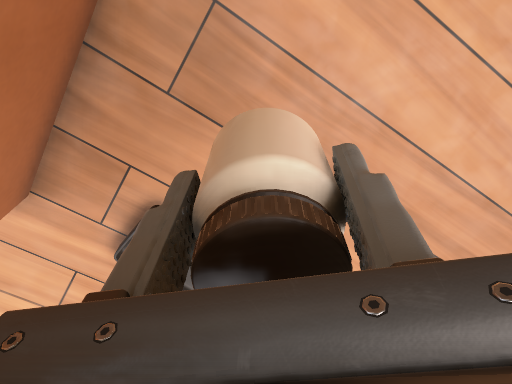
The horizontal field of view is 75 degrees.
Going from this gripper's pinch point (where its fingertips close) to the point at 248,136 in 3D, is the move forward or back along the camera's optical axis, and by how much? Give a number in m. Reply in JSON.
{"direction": "back", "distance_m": 0.020}

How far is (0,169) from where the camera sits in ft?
0.87

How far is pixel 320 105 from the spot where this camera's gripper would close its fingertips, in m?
0.19

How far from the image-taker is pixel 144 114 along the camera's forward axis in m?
0.32

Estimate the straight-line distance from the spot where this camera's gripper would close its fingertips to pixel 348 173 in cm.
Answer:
4.3

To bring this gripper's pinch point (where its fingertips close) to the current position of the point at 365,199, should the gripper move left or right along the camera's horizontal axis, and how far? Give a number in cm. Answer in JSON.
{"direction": "right", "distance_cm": 2.9}

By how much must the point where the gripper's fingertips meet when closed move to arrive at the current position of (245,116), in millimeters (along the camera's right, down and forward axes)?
(-10, -28, 4)

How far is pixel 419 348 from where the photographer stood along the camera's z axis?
4.9cm

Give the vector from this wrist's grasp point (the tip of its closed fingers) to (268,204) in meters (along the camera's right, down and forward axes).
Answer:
(-0.001, 0.011, -0.056)

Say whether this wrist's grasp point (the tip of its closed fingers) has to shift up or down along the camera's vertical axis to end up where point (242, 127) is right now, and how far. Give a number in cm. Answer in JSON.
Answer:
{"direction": "up", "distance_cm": 2.1}

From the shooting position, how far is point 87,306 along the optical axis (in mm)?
71

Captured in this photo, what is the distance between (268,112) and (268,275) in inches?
3.24

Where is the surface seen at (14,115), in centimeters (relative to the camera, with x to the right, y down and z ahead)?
(-17.4, -5.5, 24.0)

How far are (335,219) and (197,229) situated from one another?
5.1 cm

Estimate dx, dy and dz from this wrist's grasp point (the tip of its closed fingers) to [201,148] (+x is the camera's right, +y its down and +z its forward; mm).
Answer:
(-60, -37, 186)

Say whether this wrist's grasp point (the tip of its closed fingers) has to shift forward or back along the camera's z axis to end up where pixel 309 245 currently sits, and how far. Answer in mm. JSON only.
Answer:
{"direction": "back", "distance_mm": 56}

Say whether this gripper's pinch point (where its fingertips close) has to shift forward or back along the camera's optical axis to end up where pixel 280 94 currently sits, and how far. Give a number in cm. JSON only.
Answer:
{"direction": "forward", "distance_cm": 15.8}

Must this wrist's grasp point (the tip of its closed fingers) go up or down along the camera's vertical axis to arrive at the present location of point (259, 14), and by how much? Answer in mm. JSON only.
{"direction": "up", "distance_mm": 141}

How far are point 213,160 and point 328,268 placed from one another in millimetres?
62

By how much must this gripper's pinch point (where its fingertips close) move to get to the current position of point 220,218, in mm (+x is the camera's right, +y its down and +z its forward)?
(-16, 15, -52)
